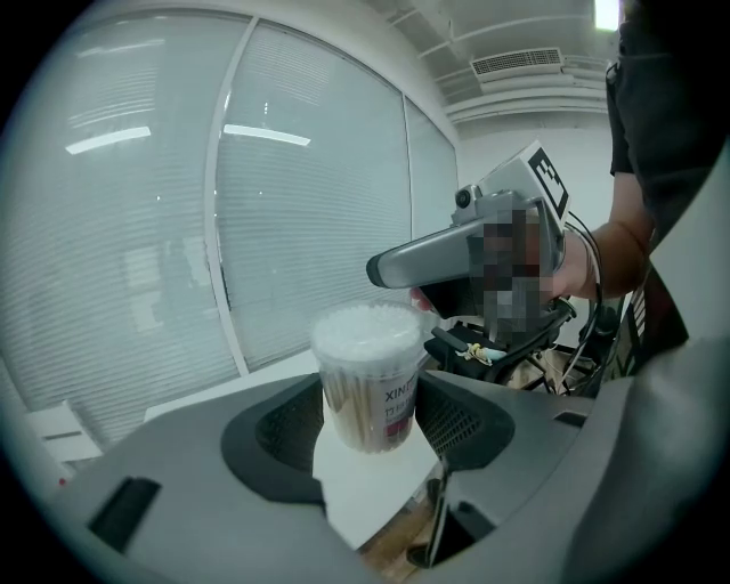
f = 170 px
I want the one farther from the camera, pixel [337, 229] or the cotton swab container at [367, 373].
pixel [337, 229]
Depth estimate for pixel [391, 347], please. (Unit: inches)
about 2.5 in
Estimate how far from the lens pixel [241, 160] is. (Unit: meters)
about 0.407 m
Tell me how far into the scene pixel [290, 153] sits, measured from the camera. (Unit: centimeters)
about 51.0 cm
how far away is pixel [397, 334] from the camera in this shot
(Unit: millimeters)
about 68 mm
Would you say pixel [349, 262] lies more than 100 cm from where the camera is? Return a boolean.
false
